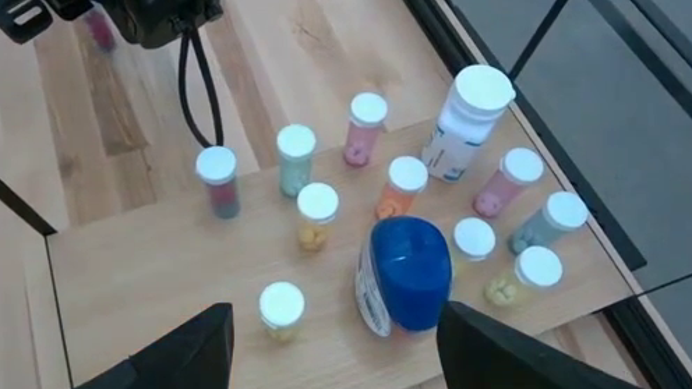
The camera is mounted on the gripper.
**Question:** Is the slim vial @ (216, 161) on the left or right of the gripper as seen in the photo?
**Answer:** left

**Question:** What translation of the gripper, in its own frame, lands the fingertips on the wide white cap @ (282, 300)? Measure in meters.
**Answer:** left: 0.018; down: 0.069; forward: 0.143

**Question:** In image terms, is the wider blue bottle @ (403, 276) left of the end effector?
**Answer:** No.

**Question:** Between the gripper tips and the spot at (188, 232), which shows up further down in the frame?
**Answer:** The gripper tips.

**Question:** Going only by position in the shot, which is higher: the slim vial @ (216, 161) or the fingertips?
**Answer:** The slim vial @ (216, 161).

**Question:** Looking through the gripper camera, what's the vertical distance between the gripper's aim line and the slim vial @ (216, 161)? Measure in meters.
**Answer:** up: 0.001

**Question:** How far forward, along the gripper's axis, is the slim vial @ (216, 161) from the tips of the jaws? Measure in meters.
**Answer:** 0.207

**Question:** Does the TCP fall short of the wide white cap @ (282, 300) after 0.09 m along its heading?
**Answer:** Yes.

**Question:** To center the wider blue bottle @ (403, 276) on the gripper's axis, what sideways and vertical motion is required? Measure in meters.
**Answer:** right: 0.047; down: 0.047

